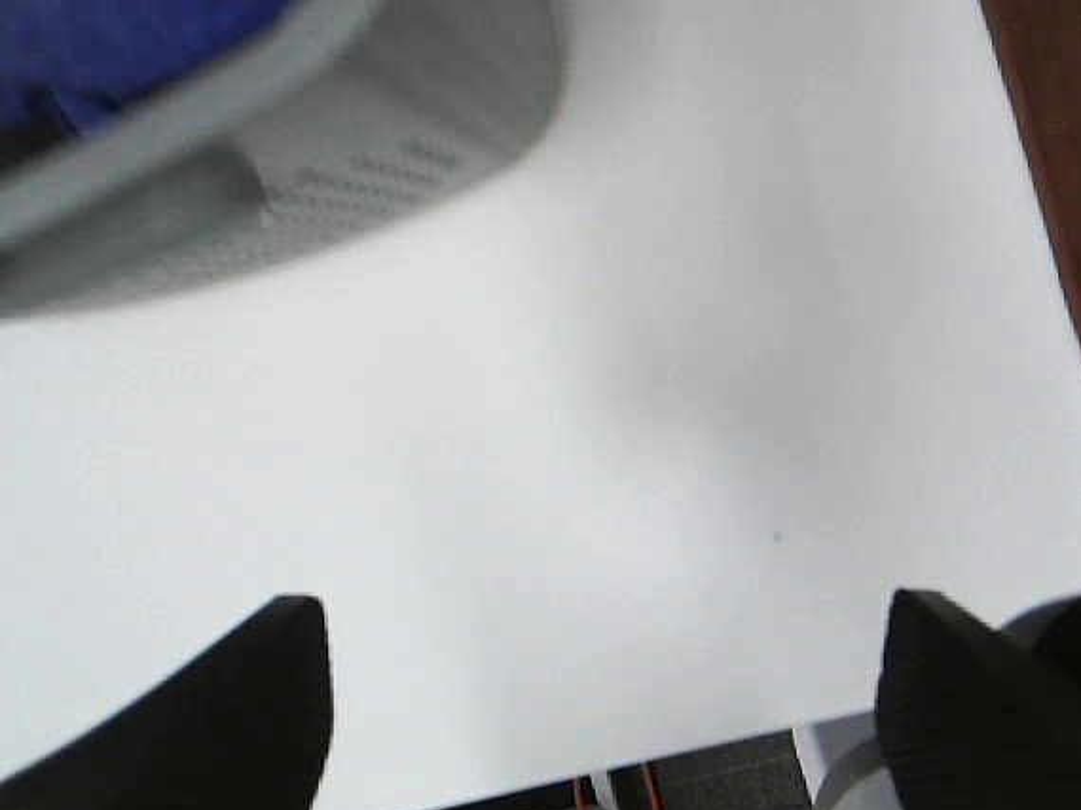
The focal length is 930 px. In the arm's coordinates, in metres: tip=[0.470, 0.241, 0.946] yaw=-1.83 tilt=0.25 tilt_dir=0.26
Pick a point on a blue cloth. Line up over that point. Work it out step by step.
Blue cloth: pixel (78, 57)
Going straight down, the gripper lands at: (668, 416)
Error right in the picture ≈ -0.160 m
Error up in the picture ≈ 0.105 m
Picture right, in the arm's axes = (cos(yaw), sin(yaw)) = (cos(-1.83), sin(-1.83)) = (-0.256, -0.967)
Picture up, in the arm's axes = (-sin(yaw), cos(yaw)) = (0.967, -0.256)
Move = error right × picture right + error up × picture up = -0.160 × (-0.256, -0.967) + 0.105 × (0.967, -0.256) = (0.142, 0.128) m
New position = tip + move = (0.470, 0.241) + (0.142, 0.128) = (0.612, 0.369) m
Distance to move = √(0.142² + 0.128²) = 0.191 m
Lined up already (within 0.02 m)? 0.191 ≥ 0.02, so no
